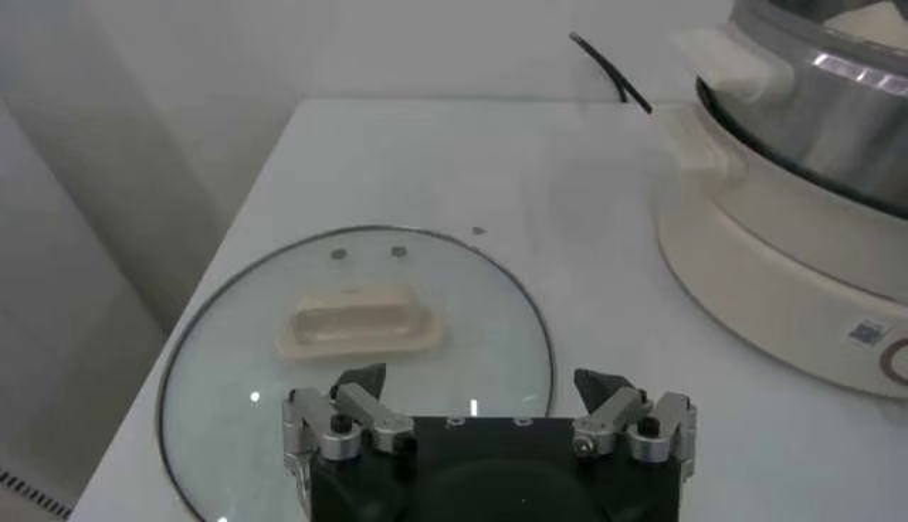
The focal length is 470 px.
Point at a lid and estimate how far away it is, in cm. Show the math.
Location: (366, 295)
Edges: (159, 441), (520, 285)
Apparent size = sqrt((520 - 159)**2 + (441 - 285)**2) = 393 px
Real size ~ 28.6 cm
Distance = focal length * real size / apparent size = 470 * 28.6 / 393 = 34.2 cm
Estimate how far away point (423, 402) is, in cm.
32.6
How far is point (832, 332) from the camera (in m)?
0.314
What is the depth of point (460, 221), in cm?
46.6
